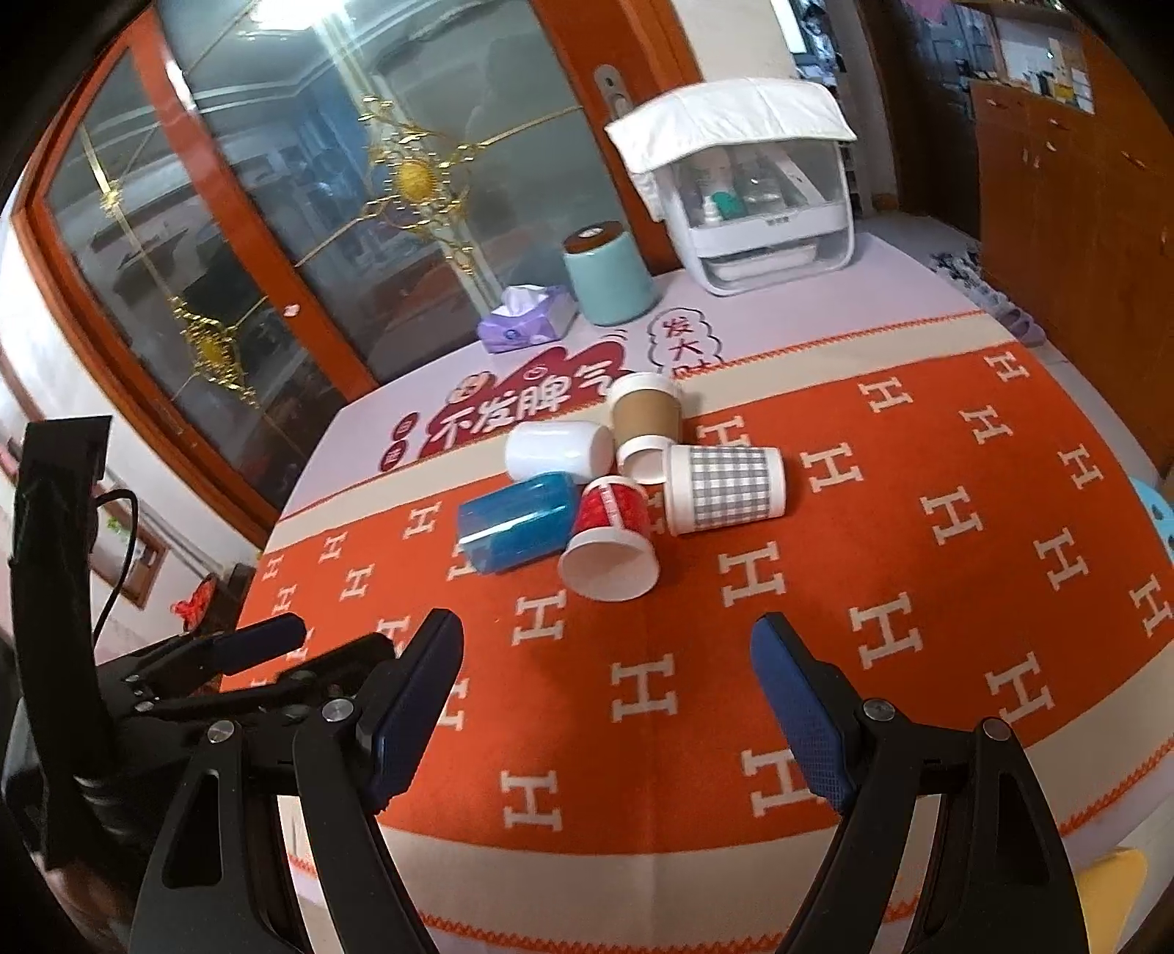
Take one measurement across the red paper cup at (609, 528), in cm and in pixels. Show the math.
Physical size ≈ 10.0 cm
Edges: (609, 476), (609, 601)
Size in the image = 601 - 476 = 125 px
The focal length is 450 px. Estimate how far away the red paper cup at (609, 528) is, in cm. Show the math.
Distance from the camera = focal length × physical size / size in the image = 450 × 10.0 / 125 = 36.0 cm
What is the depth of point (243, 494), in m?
1.142
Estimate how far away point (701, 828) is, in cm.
22.9
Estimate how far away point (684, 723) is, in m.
0.280
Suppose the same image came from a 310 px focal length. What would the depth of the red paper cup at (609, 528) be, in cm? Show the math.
Distance from the camera = focal length × physical size / size in the image = 310 × 10.0 / 125 = 24.8 cm
